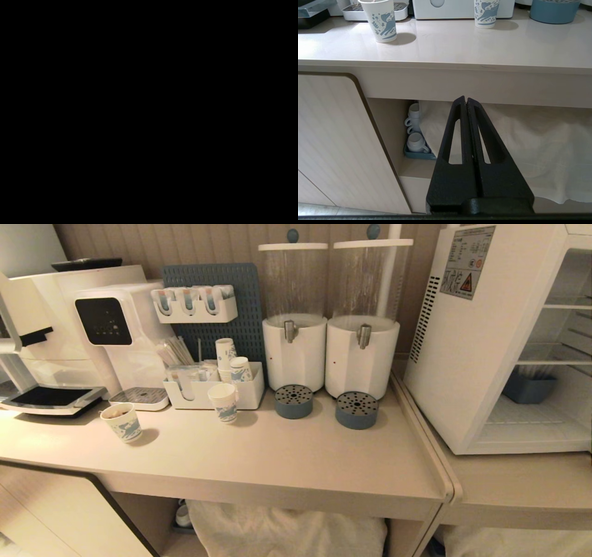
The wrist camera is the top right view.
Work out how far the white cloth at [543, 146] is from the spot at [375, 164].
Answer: 574 millimeters
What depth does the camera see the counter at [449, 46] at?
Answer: 452 millimeters
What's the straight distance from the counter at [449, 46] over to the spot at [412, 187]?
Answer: 605 millimeters
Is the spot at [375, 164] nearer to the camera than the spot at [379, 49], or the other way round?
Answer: the spot at [379, 49]
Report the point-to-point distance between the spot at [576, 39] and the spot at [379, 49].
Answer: 452 millimeters
